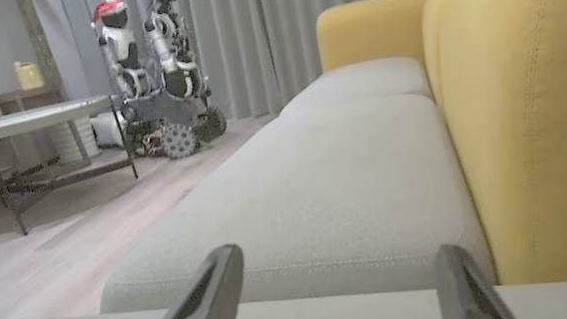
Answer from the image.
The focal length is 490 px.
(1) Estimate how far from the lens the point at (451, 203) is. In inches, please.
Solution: Roughly 28.3 in from the viewpoint.
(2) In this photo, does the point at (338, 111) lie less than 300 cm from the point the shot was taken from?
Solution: yes
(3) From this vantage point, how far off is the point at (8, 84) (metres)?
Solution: Looks like 3.459 m.
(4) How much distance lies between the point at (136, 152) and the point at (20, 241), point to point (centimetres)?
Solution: Estimated: 131.3 cm.
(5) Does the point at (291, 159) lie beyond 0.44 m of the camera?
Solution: yes
